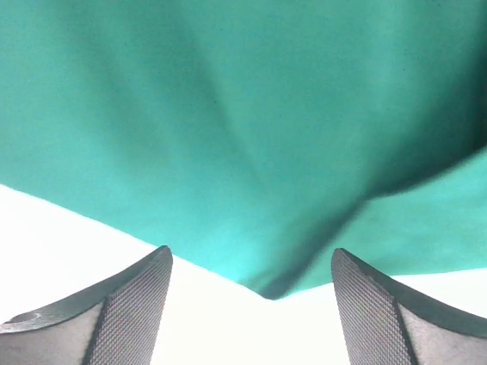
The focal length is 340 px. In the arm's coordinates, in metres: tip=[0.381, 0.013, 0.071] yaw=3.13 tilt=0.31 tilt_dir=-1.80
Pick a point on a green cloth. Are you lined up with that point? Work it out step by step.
Green cloth: at (254, 137)
Where the gripper would land: (245, 193)
Gap right in the image ≈ 0.006 m
Gap up in the image ≈ 0.034 m
Image right, in the arm's axes = (cos(yaw), sin(yaw)) = (cos(3.13), sin(3.13)) = (-1.000, 0.012)
Image up, in the arm's axes = (-sin(yaw), cos(yaw)) = (-0.012, -1.000)
Move = gap right × image right + gap up × image up = 0.006 × (-1.000, 0.012) + 0.034 × (-0.012, -1.000) = (-0.006, -0.034) m
New position = tip + move = (0.381, 0.013) + (-0.006, -0.034) = (0.375, -0.021) m
Length of the move = √((-0.006)² + (-0.034)²) = 0.035 m
Lined up (within 0.02 m)? 0.035 ≥ 0.02, so no
